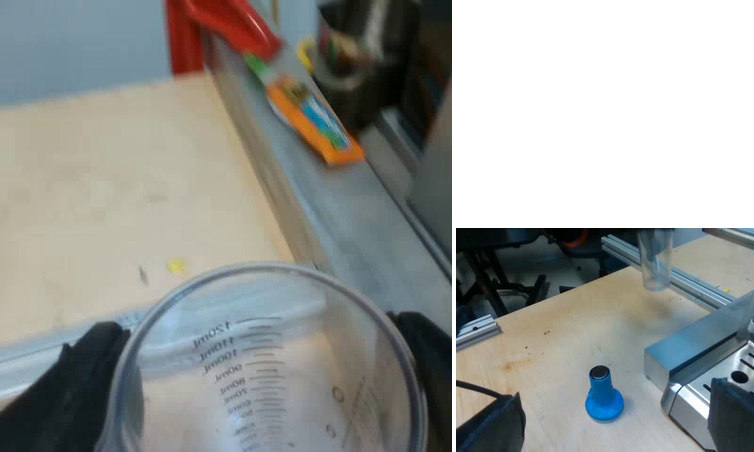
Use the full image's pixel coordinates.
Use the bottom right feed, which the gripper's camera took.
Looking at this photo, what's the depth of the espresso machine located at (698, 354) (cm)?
About 37.1 cm
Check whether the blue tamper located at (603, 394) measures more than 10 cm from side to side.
No
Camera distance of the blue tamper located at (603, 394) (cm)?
About 34.6 cm
